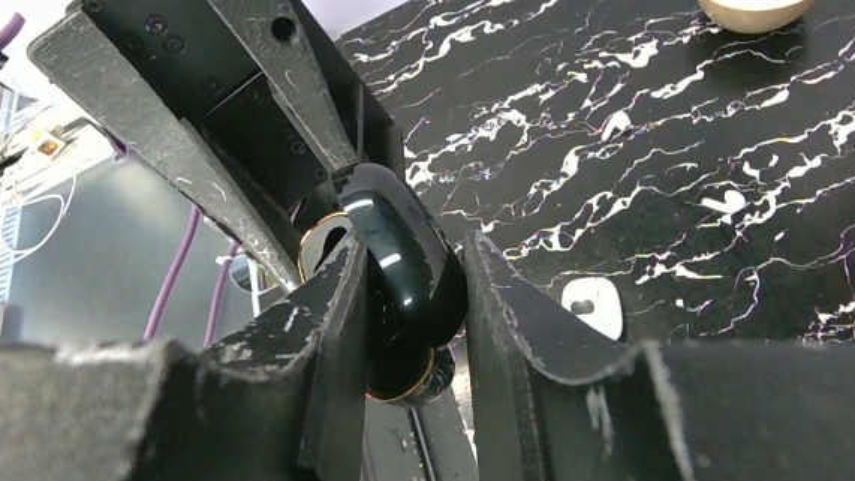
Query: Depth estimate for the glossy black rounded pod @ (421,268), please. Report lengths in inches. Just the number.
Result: 5.0
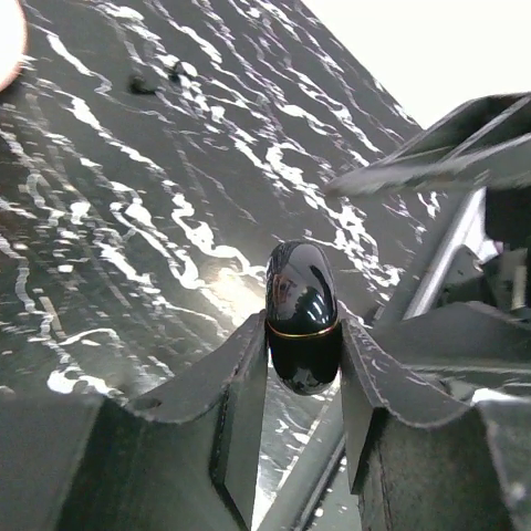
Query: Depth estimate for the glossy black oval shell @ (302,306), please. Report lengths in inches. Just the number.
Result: 4.9
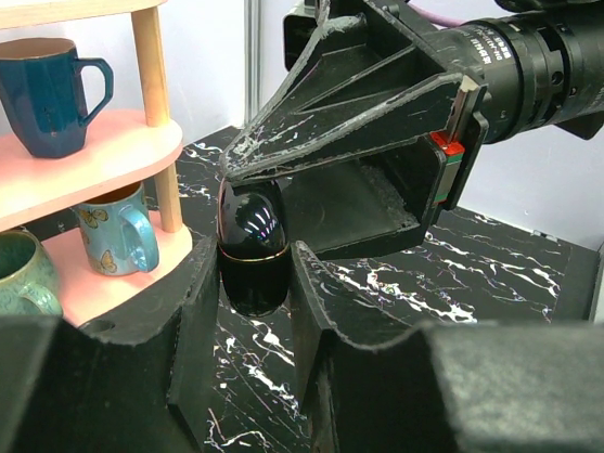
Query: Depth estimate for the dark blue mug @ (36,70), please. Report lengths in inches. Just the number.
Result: 15.5
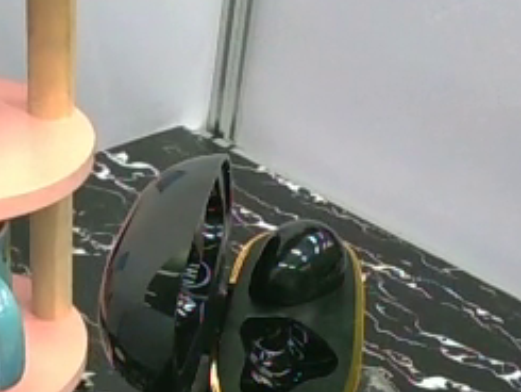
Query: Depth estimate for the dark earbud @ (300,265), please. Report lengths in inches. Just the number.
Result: 5.5
